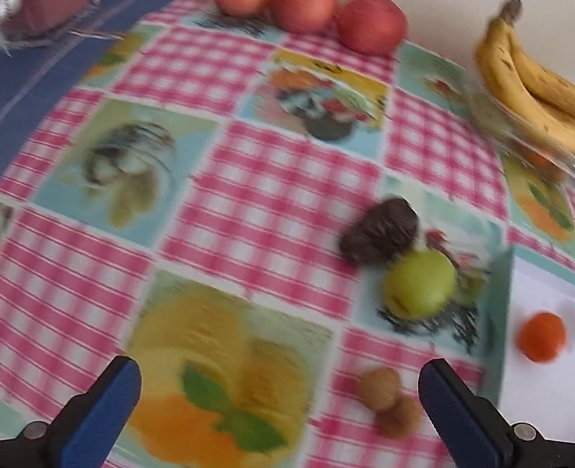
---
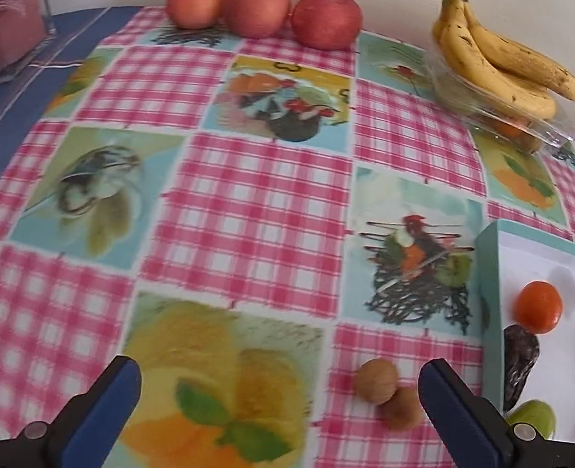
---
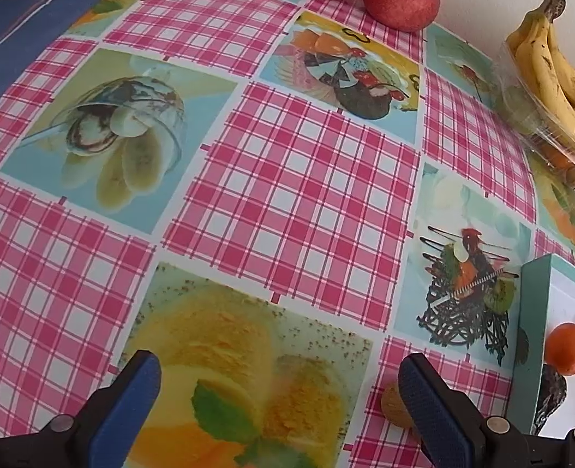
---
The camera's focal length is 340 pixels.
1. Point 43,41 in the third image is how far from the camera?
The distance between the lens and point 43,41 in the third image is 18 cm.
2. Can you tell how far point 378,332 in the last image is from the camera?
Point 378,332 in the last image sits 16 cm from the camera.
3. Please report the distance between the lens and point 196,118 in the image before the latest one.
From where the picture was taken, point 196,118 in the image before the latest one is about 25 cm away.
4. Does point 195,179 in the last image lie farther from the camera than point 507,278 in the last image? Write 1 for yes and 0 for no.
0
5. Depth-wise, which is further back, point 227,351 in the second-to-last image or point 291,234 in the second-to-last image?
As for point 227,351 in the second-to-last image and point 291,234 in the second-to-last image, the farther away is point 291,234 in the second-to-last image.
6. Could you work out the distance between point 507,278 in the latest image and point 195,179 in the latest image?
Between point 507,278 in the latest image and point 195,179 in the latest image, the distance is 21 cm.
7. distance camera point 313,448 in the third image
The camera depth at point 313,448 in the third image is 13 cm.
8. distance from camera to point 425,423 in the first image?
The distance between the lens and point 425,423 in the first image is 17 cm.
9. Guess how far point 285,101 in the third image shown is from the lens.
The camera sees point 285,101 in the third image shown at a depth of 20 cm.
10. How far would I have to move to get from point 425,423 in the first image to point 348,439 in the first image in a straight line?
The segment joining point 425,423 in the first image and point 348,439 in the first image has a length of 5 cm.
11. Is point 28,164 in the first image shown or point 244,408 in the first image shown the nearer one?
Comparing point 28,164 in the first image shown and point 244,408 in the first image shown, the smaller distance from the camera belongs to point 244,408 in the first image shown.
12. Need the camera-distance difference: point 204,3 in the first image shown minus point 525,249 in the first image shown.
Measured from the camera, point 204,3 in the first image shown sits behind point 525,249 in the first image shown by 14 cm.
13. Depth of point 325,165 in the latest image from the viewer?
From the lens, point 325,165 in the latest image is about 19 cm away.
